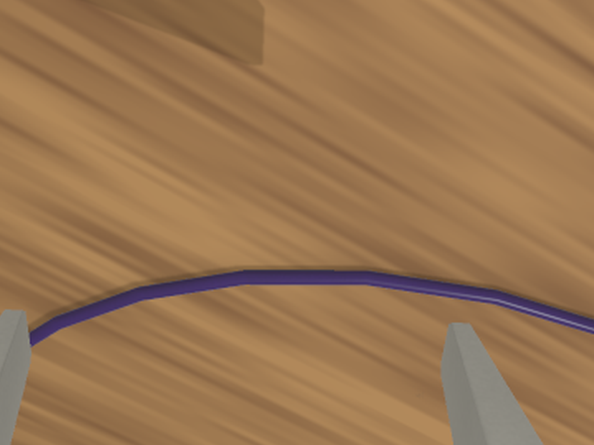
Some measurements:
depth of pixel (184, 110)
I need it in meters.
Roughly 0.201 m from the viewpoint.
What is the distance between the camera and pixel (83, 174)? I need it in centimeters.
21.1 cm, roughly.
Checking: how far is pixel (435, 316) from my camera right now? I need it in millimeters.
About 235 mm from the camera.
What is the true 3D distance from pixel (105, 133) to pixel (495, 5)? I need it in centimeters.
approx 8.7 cm
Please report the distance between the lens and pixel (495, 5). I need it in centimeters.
Estimated at 18.6 cm.
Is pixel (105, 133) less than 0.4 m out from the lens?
yes
